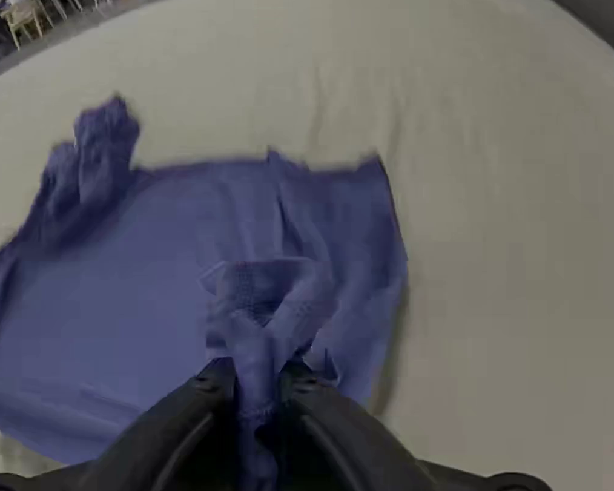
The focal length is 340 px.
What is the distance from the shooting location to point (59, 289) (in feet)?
0.736

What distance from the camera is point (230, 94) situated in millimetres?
450

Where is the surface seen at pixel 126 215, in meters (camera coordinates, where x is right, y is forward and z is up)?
(-0.183, 0.317, 0.030)

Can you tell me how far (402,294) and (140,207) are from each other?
0.776ft

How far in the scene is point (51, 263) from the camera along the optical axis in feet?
1.047

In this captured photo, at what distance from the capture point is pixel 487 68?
1.363 feet

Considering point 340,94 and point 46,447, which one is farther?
point 340,94

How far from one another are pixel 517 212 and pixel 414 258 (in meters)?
0.119

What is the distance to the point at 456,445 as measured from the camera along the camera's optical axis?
0.666ft

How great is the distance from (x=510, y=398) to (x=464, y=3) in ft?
2.311

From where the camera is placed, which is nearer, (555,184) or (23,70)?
(555,184)

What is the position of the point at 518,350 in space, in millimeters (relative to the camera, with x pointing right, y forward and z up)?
(165, 230, -81)

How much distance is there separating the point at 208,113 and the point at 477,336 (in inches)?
16.06

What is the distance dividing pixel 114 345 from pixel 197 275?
7.0 centimetres

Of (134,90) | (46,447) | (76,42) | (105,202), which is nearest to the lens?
(46,447)

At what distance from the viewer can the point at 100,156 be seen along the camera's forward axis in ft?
1.276

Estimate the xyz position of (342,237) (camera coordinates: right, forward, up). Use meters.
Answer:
(0.021, 0.207, 0.005)

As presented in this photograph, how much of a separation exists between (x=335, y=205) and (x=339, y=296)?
2.63 inches

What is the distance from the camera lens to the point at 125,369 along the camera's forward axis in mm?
179

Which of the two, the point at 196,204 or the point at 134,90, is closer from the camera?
the point at 196,204

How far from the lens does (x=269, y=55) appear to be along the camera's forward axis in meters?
0.496

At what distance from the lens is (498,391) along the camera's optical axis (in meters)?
0.218

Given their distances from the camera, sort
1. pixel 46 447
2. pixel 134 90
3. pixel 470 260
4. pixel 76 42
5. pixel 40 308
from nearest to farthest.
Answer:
pixel 46 447 < pixel 40 308 < pixel 470 260 < pixel 134 90 < pixel 76 42
